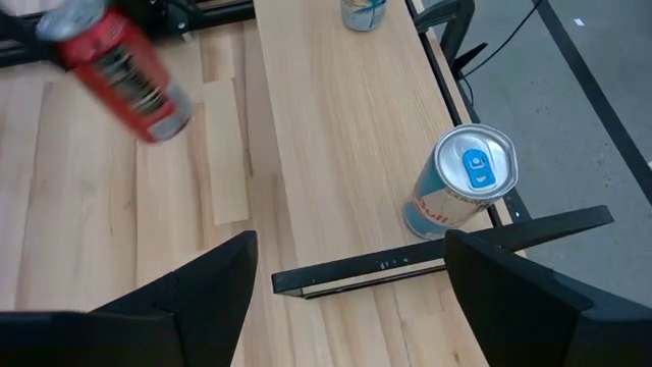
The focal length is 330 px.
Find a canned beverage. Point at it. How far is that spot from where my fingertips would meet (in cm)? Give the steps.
Where the fingertips would meet: pixel (357, 242), depth: about 10.9 cm
Canned beverage: pixel (109, 56), depth: about 24.7 cm
Ahead = object depth - fingertip depth = 24.7 - 10.9 = 13.8 cm
Right of the fingertips: about -17.3 cm
Down from the fingertips: about -11.6 cm
Distance = sqrt(ahead^2 + right^2 + down^2) = sqrt(13.8^2 + (-17.3)^2 + (-11.6)^2) = 25.0 cm
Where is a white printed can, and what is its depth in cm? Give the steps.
Location: (361, 19)
Edge pixels: (342, 15), (383, 15)
Span in the image = 383 - 342 = 41 px
Physical span: about 4.9 cm
Distance from the camera = focal length * physical span / span in the image = 330 * 4.9 / 41 = 39.4 cm
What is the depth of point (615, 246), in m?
1.154
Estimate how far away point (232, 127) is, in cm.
43.3
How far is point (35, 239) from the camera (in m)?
0.394
